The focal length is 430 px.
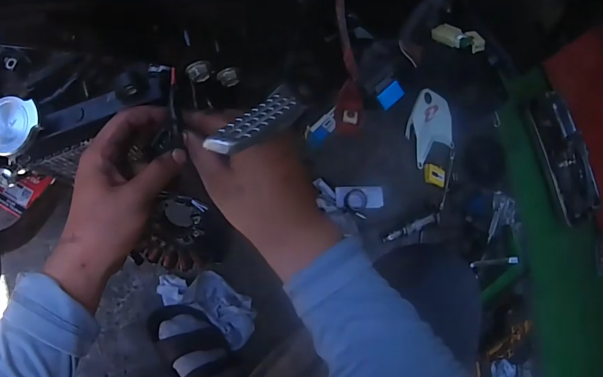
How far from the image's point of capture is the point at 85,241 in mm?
277

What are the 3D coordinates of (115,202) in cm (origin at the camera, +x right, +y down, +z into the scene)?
(-13.4, 1.0, 28.9)

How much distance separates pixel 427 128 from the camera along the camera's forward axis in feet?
2.963

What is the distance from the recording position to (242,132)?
8.90 inches

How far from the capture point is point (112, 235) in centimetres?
28.6

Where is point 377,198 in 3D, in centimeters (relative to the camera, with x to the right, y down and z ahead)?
(15.3, 2.0, 84.4)

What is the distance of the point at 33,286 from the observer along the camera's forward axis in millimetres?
251

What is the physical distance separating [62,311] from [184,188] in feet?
0.540

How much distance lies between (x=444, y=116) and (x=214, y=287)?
24.61 inches

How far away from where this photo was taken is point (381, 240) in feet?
2.722

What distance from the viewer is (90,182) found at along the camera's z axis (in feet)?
0.950

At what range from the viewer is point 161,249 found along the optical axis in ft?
1.315

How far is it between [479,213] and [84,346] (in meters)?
0.859

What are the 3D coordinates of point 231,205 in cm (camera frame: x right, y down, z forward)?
(-5.4, 1.3, 32.6)

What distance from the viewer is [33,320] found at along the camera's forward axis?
9.42 inches
